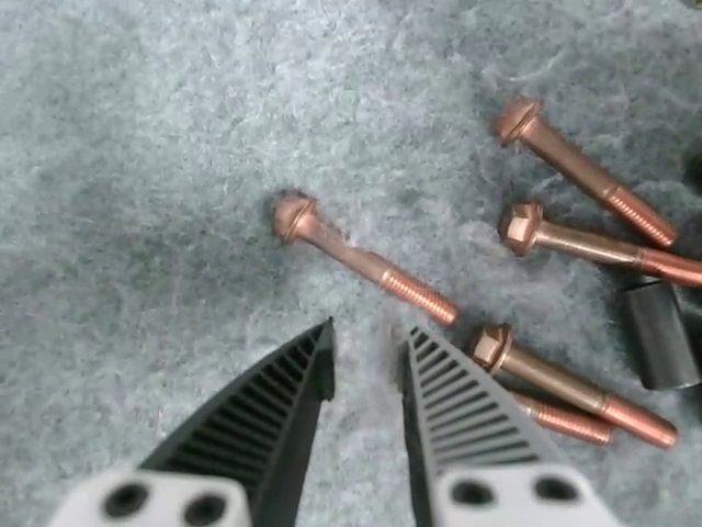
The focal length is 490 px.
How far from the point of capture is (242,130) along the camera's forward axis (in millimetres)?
193

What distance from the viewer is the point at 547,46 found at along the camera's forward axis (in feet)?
0.609

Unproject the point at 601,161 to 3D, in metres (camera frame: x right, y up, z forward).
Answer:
(0.091, 0.037, 0.180)

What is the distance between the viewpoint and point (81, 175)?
0.197 meters

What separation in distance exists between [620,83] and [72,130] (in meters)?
0.212

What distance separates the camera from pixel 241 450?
8.9 cm

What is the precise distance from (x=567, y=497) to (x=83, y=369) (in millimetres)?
178

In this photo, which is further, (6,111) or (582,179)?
(6,111)

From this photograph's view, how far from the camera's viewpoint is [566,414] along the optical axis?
17.1 centimetres

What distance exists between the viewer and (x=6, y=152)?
20.1 cm

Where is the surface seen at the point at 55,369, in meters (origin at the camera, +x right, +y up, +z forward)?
(-0.114, -0.041, 0.191)

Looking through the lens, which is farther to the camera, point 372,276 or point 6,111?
point 6,111

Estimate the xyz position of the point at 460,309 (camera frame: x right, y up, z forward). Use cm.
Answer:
(4.0, -1.6, 17.9)

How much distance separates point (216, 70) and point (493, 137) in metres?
0.110

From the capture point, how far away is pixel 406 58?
0.190 metres

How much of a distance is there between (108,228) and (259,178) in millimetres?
63

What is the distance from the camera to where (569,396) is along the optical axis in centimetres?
17.1

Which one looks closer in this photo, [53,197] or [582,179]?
[582,179]

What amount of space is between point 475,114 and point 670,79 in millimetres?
71

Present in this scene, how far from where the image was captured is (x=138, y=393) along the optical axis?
0.615ft
